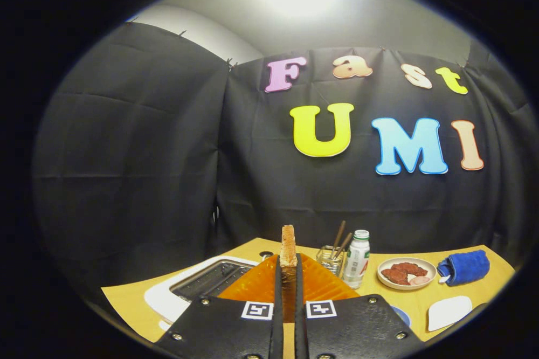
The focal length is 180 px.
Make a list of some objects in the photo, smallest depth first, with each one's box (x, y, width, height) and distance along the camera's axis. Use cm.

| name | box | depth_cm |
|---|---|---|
| white bottle | [342, 230, 27, 59] | 37.8 |
| red meat slice | [381, 268, 28, 18] | 37.9 |
| red meat slice | [391, 263, 36, 14] | 41.2 |
| colorful foam letter | [371, 118, 77, 57] | 60.9 |
| colorful foam letter | [333, 56, 39, 23] | 76.4 |
| colorful foam letter | [290, 103, 64, 54] | 84.5 |
| colorful foam letter | [265, 57, 42, 36] | 90.5 |

